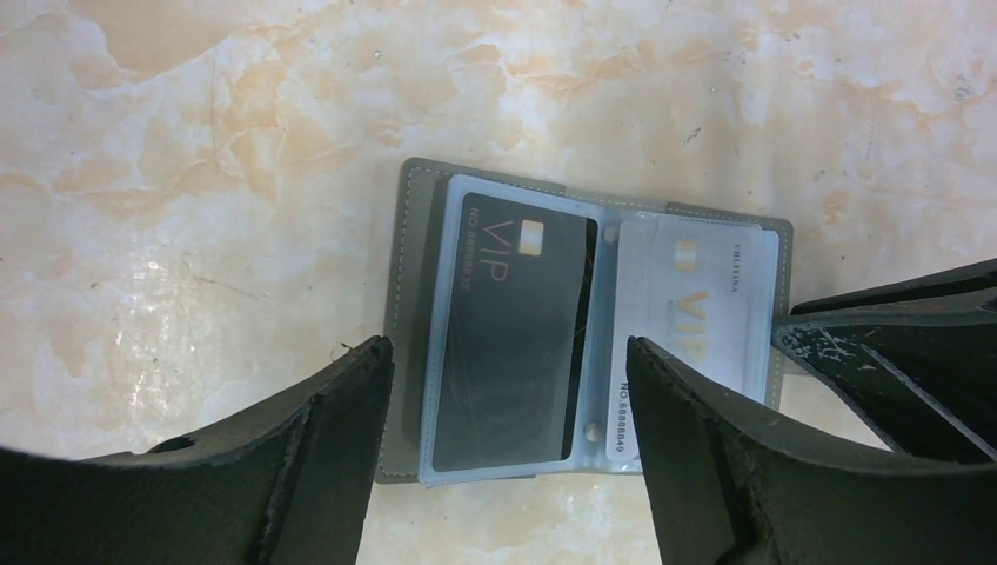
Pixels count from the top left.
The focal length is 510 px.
Which side edge, right or left, could the white VIP card at (694, 277) reach with the shorter sideways trip? Right.
Tracing a straight line with your finger from the white VIP card at (694, 277) toward the dark VIP card at (524, 258), do you move left or right? Left.
